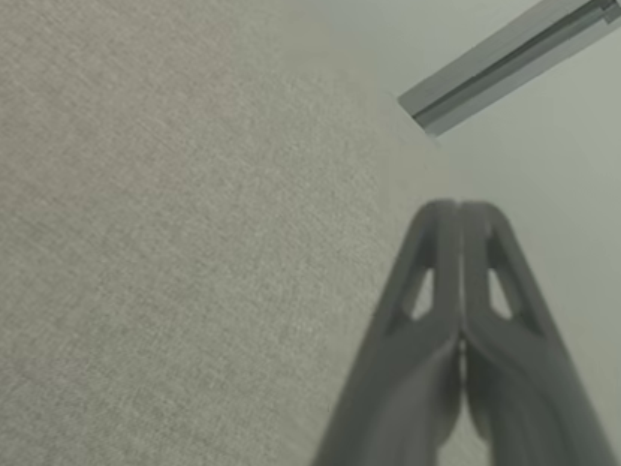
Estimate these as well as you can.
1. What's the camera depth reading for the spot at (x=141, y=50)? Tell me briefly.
Depth: 0.283 m.
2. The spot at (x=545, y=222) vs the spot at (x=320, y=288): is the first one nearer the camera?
No
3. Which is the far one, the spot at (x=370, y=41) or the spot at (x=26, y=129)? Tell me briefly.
It would be the spot at (x=370, y=41).
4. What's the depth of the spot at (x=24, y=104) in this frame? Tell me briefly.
0.232 m, roughly.
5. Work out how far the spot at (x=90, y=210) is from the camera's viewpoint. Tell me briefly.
0.232 m, roughly.
